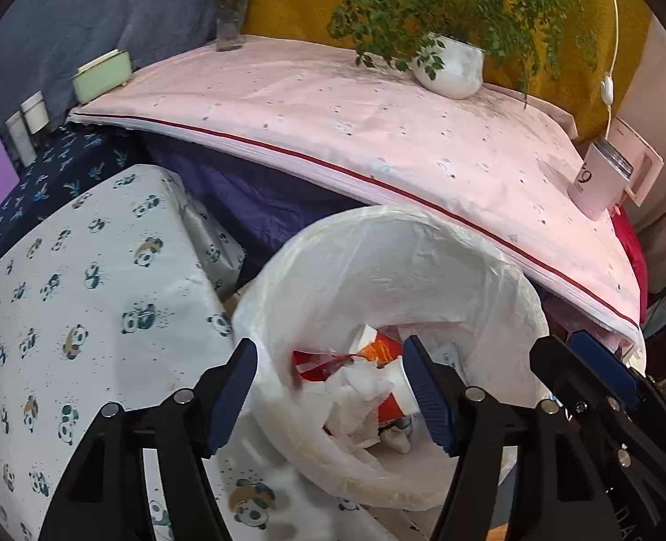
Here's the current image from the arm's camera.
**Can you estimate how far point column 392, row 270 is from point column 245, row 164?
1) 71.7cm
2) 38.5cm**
2

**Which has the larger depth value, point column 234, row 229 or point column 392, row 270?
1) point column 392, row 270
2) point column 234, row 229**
2

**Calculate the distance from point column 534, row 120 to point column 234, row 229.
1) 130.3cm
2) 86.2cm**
2

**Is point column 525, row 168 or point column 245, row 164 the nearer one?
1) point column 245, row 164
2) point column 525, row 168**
2

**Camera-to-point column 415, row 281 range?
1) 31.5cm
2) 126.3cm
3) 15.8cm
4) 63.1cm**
1

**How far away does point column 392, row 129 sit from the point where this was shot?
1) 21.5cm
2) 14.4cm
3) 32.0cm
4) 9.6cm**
3

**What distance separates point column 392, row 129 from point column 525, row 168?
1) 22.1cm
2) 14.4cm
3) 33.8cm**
1

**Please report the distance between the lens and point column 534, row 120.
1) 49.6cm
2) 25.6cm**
1

